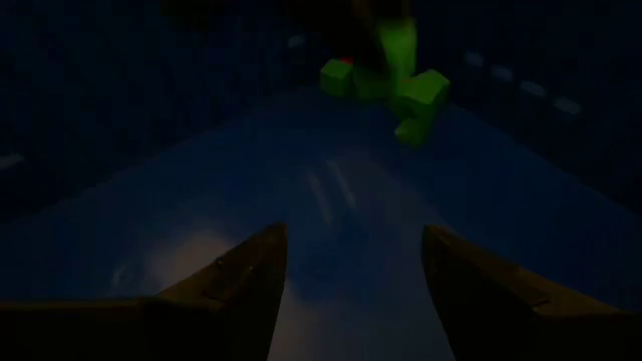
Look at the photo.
Estimate the camera's range to the spot at pixel (425, 305). Round it. Answer in a sentence.
The camera sees the spot at pixel (425, 305) at a depth of 10 inches.
How far is the spot at pixel (207, 92) located from the spot at pixel (425, 305)? Round it. Answer in a sentence.
The Euclidean distance from the spot at pixel (207, 92) to the spot at pixel (425, 305) measures 11 inches.
The spot at pixel (262, 168) is how far from the camera? Round it. Answer in a sentence.
The spot at pixel (262, 168) has a depth from the camera of 13 inches.
Find the depth of the spot at pixel (208, 141). Round it. Answer in a sentence.
The spot at pixel (208, 141) lies at roughly 14 inches from the camera.
From this vantage point, how far off is the spot at pixel (470, 84)? Round it. Answer in a sentence.
The camera is separated from the spot at pixel (470, 84) by 14 inches.
